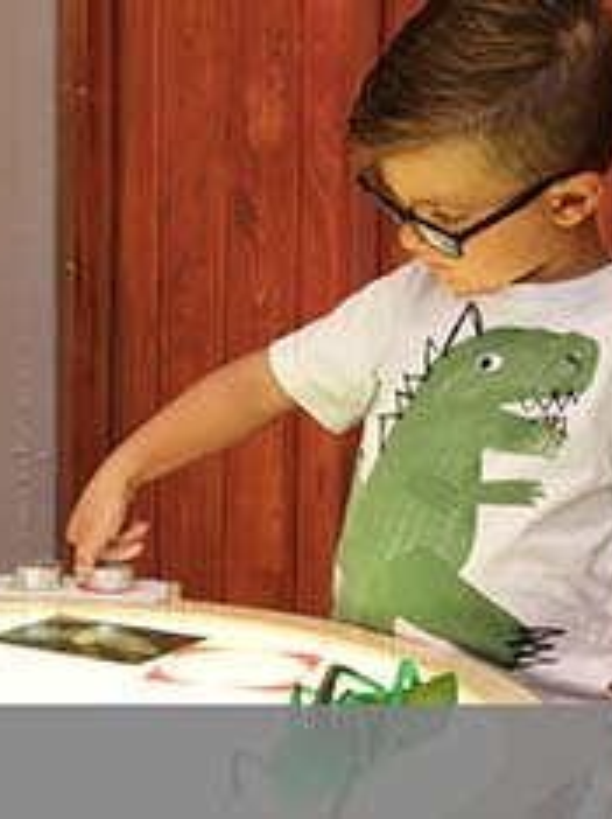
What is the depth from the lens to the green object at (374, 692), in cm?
105.5
